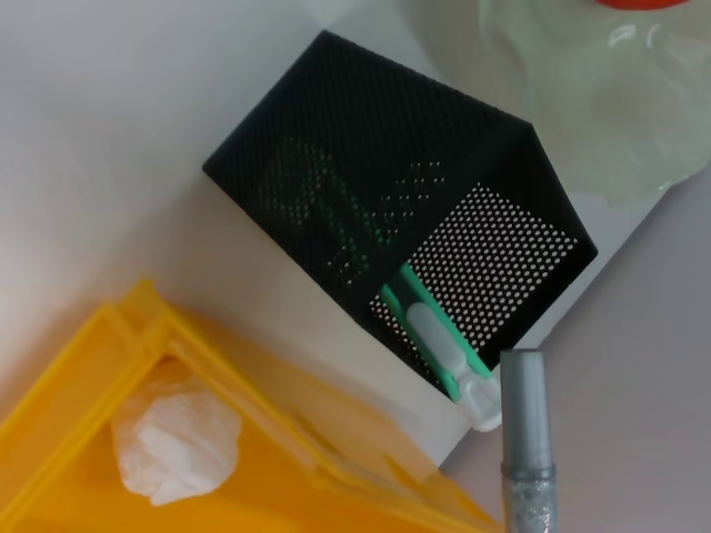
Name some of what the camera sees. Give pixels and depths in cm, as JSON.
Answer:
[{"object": "pen holder", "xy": [366, 223], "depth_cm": 19.3}]

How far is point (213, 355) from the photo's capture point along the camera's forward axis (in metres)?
0.204

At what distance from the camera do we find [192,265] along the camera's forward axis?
27.6 cm

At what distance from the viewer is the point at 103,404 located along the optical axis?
0.211 meters

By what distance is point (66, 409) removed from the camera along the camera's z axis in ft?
0.718

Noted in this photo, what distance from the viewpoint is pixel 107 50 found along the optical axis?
21.9 centimetres

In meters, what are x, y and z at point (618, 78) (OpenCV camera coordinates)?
(0.129, -0.096, 0.342)

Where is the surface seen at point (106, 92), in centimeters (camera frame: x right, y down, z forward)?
(-8.5, -5.8, 22.5)

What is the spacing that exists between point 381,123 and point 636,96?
193mm

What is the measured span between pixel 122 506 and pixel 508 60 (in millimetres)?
270

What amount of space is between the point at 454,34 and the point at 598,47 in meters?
0.087

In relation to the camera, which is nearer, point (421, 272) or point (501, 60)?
point (421, 272)

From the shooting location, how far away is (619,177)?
0.334 meters

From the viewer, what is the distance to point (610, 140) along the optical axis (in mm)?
338

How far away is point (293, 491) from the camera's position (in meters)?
0.377

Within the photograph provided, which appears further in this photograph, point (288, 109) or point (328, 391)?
point (328, 391)

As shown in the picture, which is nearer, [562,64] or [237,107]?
[237,107]

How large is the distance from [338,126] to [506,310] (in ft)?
0.283
